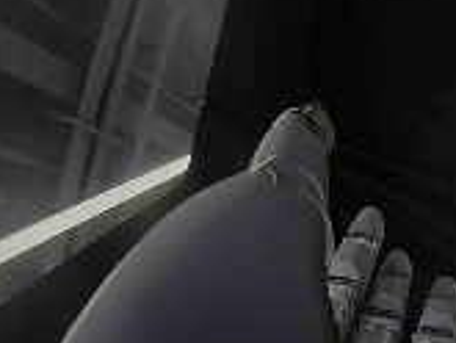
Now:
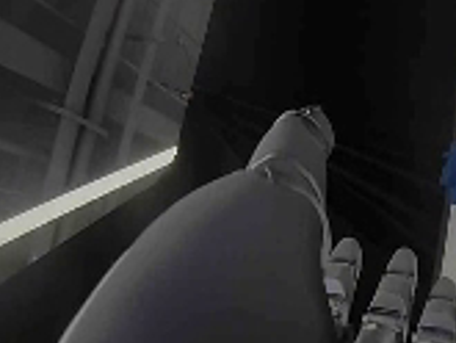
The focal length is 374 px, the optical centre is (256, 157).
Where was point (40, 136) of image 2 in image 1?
[51, 147]
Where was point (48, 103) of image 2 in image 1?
[60, 114]
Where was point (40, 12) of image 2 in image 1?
[51, 23]
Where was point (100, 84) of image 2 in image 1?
[113, 94]
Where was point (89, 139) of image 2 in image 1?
[102, 149]
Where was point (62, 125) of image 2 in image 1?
[75, 136]
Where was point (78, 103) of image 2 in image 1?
[90, 114]
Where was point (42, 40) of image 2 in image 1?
[54, 50]
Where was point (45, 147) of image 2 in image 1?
[58, 158]
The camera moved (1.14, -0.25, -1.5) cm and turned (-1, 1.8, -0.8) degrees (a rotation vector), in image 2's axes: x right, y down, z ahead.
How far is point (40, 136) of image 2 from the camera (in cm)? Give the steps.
Same point in image 1: (51, 147)
Lens distortion: too large to triangulate
Depth by eye ≈ 230.1 cm
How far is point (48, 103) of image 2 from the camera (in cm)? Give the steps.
Same point in image 1: (60, 114)
Lens distortion: too large to triangulate
Depth by eye ≈ 227.3 cm
